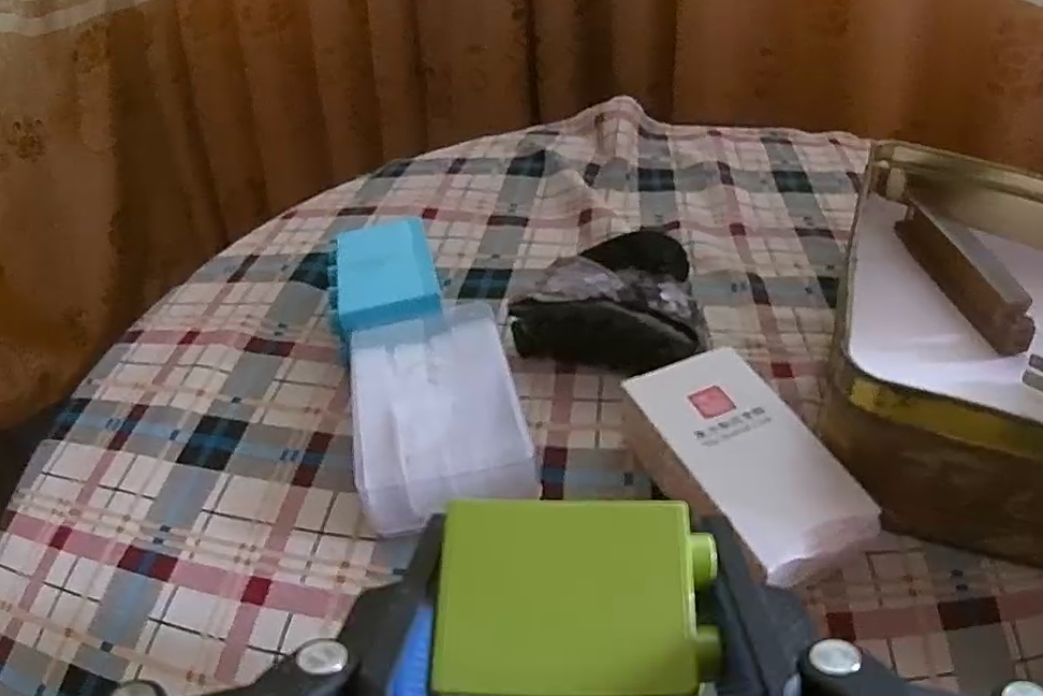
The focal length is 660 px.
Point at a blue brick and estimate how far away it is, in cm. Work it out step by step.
Pixel: (384, 276)
Endpoints: (334, 292), (434, 263)
Size in the image = √((434 - 334)² + (292 - 263)²) = 104 px
Real size ≈ 4.0 cm
Distance = focal length · real size / size in the image = 660 · 4.0 / 104 = 25.4 cm
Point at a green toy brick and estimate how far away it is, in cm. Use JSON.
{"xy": [564, 599], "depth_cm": 9.2}
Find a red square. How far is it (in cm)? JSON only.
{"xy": [714, 401], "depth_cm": 19.2}
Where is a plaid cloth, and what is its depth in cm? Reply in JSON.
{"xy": [189, 492], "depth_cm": 19.0}
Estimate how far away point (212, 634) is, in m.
0.15
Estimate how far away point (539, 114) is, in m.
0.68
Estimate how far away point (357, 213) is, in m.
0.33
